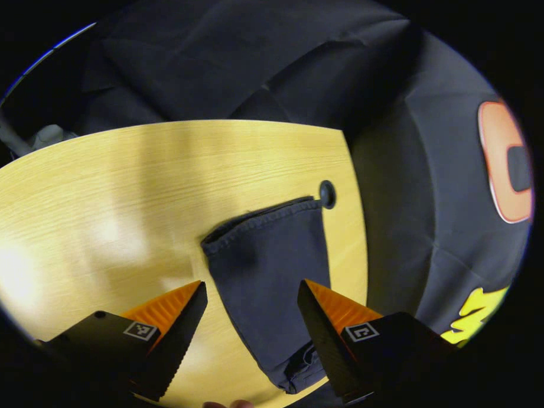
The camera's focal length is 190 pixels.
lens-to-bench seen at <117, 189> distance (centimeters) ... 13
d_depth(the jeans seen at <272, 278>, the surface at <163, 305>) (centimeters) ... 14
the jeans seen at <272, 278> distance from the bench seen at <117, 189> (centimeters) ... 21
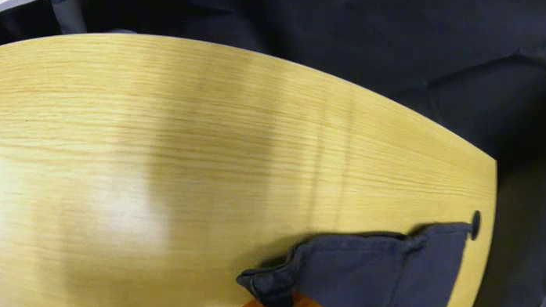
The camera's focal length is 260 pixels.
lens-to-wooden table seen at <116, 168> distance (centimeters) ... 13
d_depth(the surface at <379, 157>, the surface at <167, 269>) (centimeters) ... 8
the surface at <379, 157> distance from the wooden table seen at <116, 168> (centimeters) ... 21
